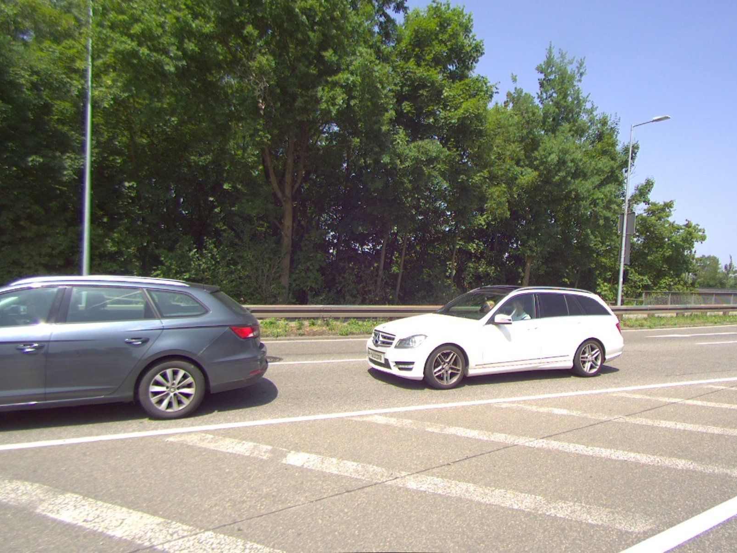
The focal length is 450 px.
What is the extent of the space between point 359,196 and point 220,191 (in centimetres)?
661

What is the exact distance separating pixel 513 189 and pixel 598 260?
9.58 meters

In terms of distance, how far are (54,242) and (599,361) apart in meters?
14.7

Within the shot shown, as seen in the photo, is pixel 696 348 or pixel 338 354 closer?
pixel 338 354

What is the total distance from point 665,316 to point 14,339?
20.2 m

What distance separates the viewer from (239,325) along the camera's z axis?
5.34 m

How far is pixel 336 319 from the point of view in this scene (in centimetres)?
1259

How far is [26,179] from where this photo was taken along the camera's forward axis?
14.5m

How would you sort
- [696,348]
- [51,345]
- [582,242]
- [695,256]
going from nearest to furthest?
[51,345] < [696,348] < [582,242] < [695,256]

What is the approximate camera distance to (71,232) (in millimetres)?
14139

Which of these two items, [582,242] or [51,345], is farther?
[582,242]

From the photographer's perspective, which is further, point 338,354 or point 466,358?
point 338,354

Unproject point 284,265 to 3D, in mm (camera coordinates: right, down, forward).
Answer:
(-2881, -361, 15885)

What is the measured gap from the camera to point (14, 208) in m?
13.4

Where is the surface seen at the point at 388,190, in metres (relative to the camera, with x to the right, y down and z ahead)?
(0.61, -2.54, 13.91)

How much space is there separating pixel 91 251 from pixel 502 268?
17656 mm

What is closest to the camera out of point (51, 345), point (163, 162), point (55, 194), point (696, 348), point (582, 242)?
point (51, 345)

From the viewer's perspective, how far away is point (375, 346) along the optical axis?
6713 mm

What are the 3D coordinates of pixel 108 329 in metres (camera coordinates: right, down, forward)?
(-2.63, 0.52, 4.75)

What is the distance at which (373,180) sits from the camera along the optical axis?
12983mm

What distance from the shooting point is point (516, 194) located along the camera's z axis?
1996 centimetres

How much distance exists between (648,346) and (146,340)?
1059 cm

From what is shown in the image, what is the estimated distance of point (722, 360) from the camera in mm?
8765
